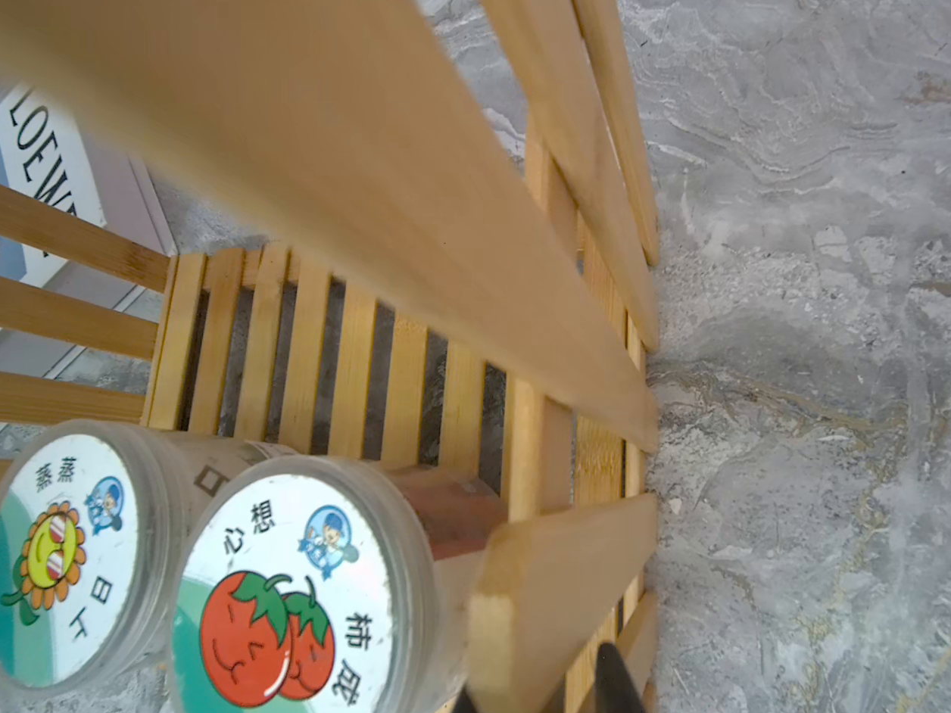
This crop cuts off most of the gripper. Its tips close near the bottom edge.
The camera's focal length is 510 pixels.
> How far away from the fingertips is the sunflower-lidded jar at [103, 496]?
163 mm.
